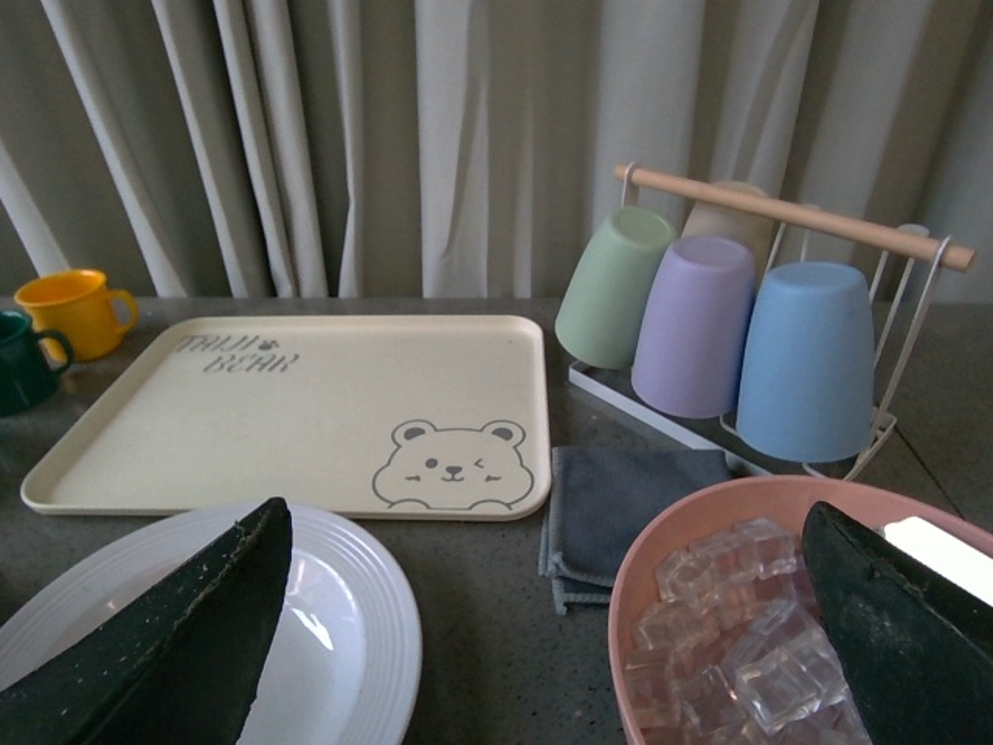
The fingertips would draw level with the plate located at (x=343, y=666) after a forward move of 12.5 cm.
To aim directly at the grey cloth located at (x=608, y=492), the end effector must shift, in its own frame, down.
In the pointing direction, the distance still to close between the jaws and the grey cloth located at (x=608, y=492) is 24.1 cm.
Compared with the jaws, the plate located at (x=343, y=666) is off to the left.
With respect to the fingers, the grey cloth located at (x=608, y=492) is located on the right.
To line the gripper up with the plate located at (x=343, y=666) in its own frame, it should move 8.8 cm to the left and 21.8 cm down.
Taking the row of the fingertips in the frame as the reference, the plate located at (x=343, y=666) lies below it.
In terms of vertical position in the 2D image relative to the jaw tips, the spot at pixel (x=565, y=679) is further down.
